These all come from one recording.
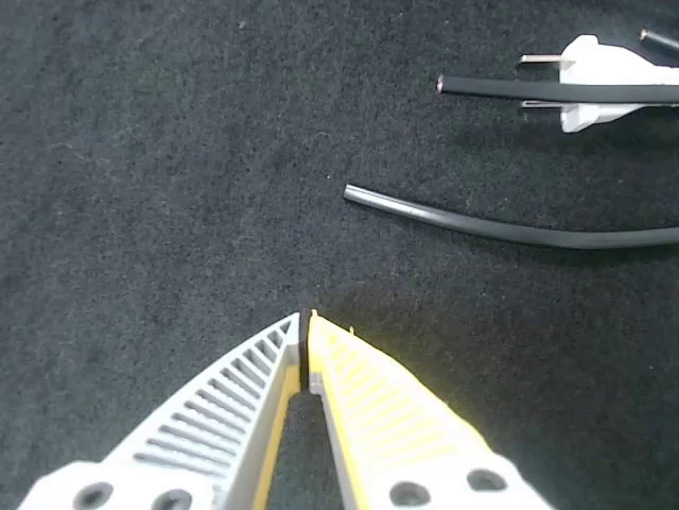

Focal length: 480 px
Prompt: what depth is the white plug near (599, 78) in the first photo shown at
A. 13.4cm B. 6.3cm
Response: A

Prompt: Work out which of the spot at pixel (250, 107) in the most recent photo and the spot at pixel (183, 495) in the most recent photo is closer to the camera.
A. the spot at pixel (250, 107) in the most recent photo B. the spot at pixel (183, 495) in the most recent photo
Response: B

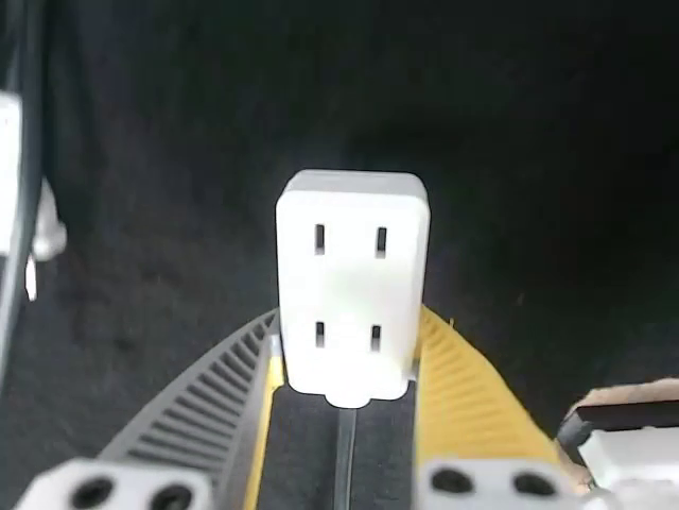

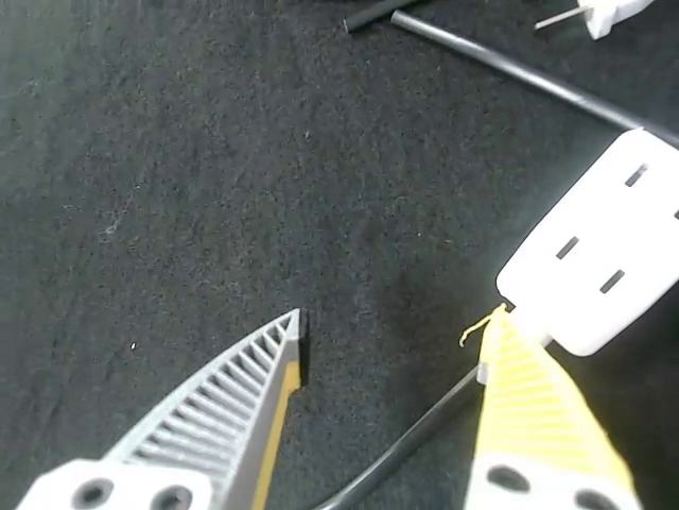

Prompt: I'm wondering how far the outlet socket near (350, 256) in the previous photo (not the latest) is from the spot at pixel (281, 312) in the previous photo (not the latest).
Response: 2.3cm

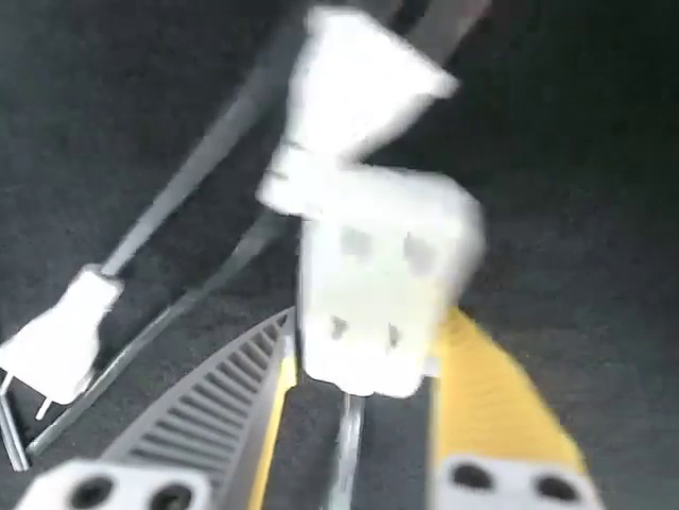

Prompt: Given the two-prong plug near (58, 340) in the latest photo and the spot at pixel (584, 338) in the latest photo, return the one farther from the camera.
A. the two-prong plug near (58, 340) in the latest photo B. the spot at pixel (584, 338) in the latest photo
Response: A

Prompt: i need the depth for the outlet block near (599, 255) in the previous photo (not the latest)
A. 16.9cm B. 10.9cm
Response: B

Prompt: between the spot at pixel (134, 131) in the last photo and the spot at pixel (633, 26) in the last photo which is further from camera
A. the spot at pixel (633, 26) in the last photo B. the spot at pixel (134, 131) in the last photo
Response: B

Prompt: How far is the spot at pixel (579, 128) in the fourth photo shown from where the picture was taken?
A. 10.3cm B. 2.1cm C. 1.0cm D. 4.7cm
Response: A

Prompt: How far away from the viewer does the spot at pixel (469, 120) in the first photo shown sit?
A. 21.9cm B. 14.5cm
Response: B

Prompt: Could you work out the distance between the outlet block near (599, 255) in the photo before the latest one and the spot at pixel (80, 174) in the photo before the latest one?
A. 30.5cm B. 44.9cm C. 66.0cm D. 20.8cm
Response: D

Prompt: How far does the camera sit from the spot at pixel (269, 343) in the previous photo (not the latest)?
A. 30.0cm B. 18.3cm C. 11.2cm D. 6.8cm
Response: C

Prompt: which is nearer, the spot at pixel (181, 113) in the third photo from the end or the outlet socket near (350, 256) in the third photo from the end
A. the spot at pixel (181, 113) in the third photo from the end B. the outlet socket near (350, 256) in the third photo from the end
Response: B

